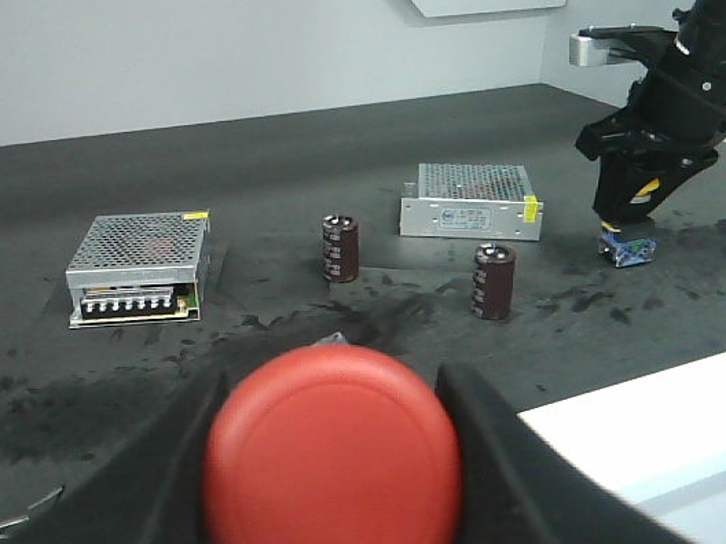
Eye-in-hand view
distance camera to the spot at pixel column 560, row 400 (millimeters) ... 438
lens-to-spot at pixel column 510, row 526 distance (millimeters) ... 80
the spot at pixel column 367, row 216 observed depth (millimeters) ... 690
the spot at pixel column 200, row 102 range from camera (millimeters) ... 972
